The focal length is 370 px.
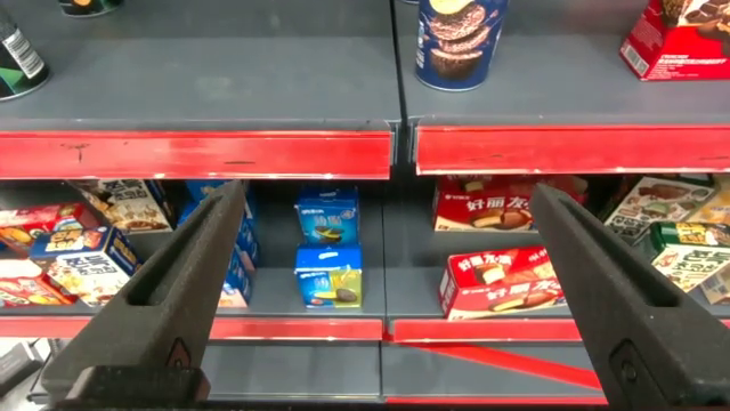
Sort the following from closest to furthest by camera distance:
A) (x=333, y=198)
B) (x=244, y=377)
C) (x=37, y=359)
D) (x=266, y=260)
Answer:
(x=333, y=198), (x=266, y=260), (x=244, y=377), (x=37, y=359)

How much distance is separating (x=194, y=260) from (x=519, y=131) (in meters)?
0.27

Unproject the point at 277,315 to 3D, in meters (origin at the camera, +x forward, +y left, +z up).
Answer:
(0.647, 0.150, -0.194)

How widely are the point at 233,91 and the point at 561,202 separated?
29.9 cm

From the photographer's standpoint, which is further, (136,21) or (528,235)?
(528,235)

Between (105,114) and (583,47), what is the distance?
0.44m

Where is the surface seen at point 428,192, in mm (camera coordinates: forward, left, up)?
(796, -138, 25)

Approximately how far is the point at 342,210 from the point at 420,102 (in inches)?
13.12

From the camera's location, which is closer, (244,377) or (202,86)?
(202,86)

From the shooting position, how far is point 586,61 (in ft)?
1.13

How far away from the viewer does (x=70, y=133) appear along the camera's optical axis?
303mm

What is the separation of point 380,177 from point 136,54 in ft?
0.94

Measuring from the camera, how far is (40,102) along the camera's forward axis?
326mm

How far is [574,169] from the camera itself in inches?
12.14

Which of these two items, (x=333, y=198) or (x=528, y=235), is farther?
(x=528, y=235)

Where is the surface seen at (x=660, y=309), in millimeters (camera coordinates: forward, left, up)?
(76, -61, -22)

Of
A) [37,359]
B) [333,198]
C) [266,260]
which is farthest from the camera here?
[37,359]

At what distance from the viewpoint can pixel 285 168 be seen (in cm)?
31.5

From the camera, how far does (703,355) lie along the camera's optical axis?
0.07m

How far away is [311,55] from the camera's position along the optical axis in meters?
0.37

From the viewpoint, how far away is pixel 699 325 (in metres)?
0.07

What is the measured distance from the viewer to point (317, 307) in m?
0.65

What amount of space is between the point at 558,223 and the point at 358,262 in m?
0.46
